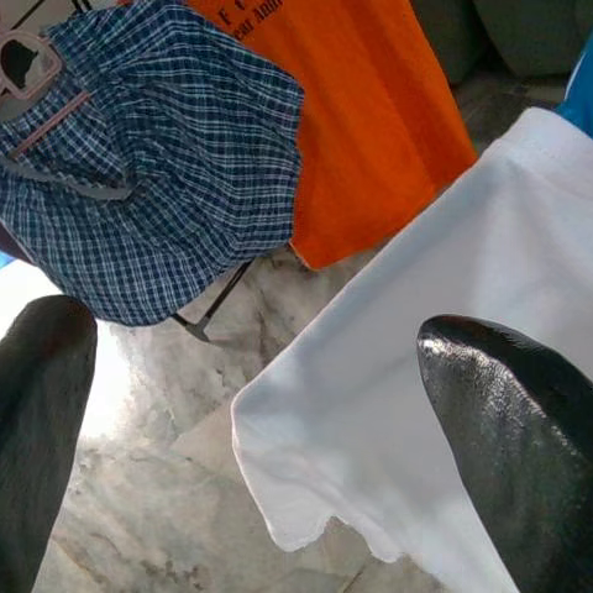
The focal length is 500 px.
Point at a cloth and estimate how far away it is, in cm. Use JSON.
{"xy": [188, 122], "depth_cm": 63.3}
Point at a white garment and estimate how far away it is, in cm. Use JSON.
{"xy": [339, 437], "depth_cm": 24.9}
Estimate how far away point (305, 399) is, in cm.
23.9
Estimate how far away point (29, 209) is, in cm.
71.7
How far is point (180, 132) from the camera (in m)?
0.643
